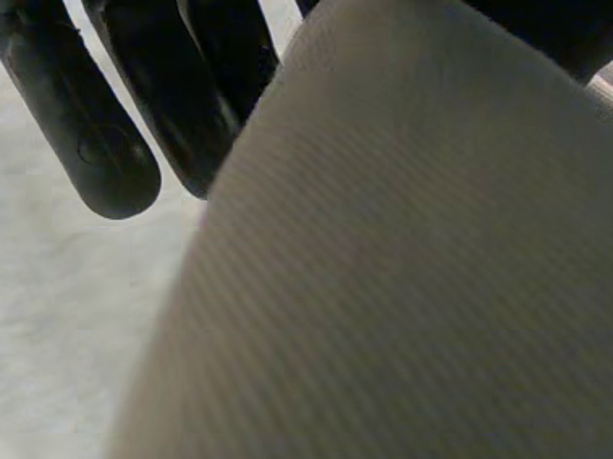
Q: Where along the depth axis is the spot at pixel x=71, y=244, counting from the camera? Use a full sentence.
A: The camera sees the spot at pixel x=71, y=244 at a depth of 59.6 cm.
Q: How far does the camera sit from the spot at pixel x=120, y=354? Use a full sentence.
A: Measured from the camera, the spot at pixel x=120, y=354 is 59.8 cm away.
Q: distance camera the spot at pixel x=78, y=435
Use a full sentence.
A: Relative to the camera, the spot at pixel x=78, y=435 sits at a depth of 57.1 cm.
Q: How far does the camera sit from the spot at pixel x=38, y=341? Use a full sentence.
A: The spot at pixel x=38, y=341 is at a depth of 56.9 cm.
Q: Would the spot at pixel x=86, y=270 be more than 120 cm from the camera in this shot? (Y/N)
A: N.
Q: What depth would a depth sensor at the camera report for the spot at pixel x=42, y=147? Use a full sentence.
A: Seen from the camera, the spot at pixel x=42, y=147 lies at a depth of 59.9 cm.
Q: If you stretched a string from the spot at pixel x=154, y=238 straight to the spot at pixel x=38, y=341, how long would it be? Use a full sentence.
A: The distance separating the spot at pixel x=154, y=238 and the spot at pixel x=38, y=341 is roughly 14.4 cm.
